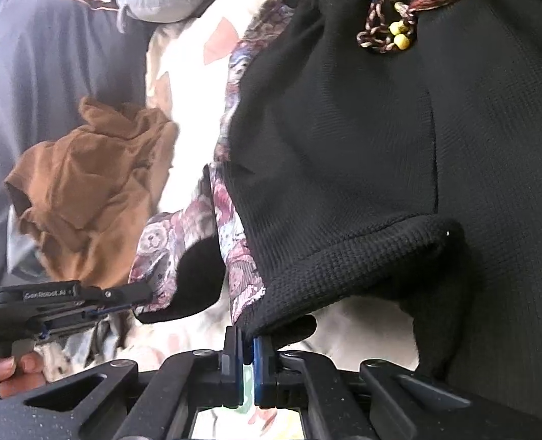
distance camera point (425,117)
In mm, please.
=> ~206 mm
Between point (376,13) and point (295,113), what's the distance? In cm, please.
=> ~11 cm
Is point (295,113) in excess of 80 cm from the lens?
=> no
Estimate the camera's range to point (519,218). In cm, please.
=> ~14 cm
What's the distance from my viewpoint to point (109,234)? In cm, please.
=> ~50 cm
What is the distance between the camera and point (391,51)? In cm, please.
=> ~25 cm
